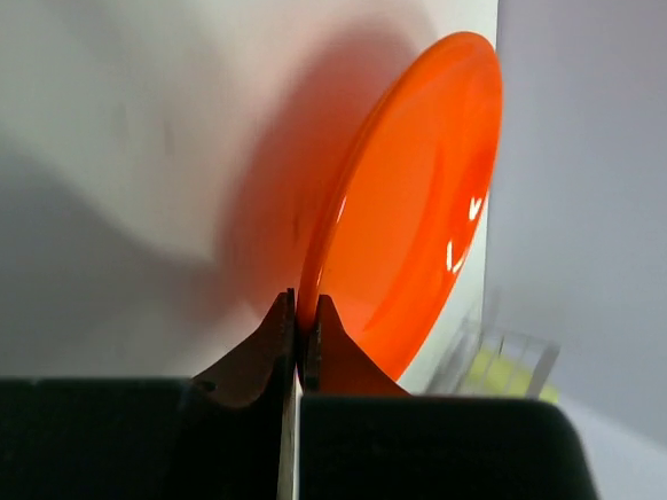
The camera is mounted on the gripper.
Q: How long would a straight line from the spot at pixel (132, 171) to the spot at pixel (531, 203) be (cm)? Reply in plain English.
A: The segment joining the spot at pixel (132, 171) and the spot at pixel (531, 203) has a length of 36.3 centimeters.
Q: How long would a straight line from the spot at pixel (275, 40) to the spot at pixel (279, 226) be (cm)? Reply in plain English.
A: The segment joining the spot at pixel (275, 40) and the spot at pixel (279, 226) has a length of 6.0 centimeters.
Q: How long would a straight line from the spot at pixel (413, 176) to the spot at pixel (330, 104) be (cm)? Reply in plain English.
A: The segment joining the spot at pixel (413, 176) and the spot at pixel (330, 104) has a length of 5.4 centimeters.
